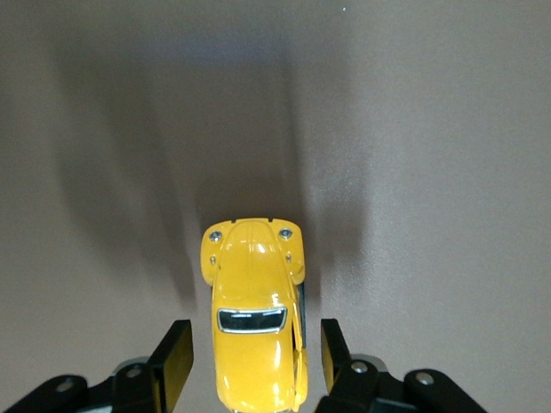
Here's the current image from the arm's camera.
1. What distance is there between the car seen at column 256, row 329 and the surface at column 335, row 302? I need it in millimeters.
It comes to 51 millimeters.
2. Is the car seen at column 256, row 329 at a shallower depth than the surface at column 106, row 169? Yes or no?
yes
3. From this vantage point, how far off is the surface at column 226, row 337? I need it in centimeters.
Around 14.2 centimeters.
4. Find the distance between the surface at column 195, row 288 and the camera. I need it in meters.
I'd say 0.176 meters.
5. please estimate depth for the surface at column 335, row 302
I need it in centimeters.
17.4 centimeters.
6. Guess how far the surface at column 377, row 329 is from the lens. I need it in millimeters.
About 176 millimeters from the camera.
